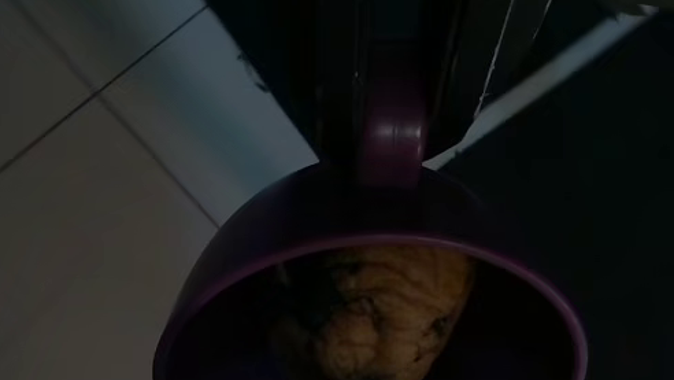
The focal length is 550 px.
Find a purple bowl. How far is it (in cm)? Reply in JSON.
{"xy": [508, 375], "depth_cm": 13.6}
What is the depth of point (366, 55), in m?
0.075
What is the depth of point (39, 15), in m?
0.649
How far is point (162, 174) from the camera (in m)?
0.737
